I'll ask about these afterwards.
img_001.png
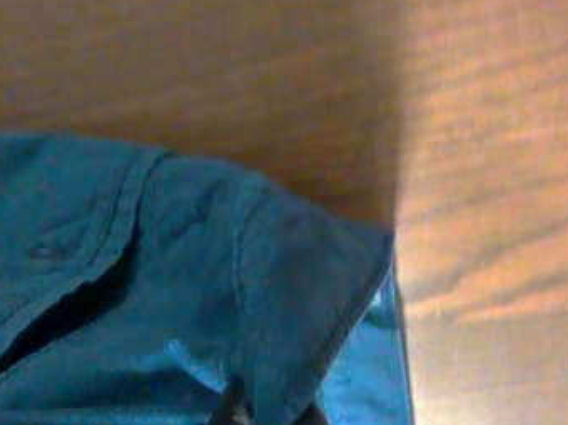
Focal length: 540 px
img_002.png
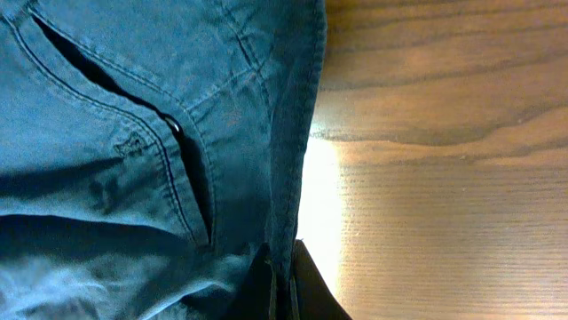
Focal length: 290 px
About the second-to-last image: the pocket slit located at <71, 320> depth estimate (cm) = 24.6
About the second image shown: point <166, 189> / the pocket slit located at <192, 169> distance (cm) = 2.2
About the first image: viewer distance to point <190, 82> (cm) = 24.0
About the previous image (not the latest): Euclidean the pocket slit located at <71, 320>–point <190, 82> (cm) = 12.2
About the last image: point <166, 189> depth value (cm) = 17.9
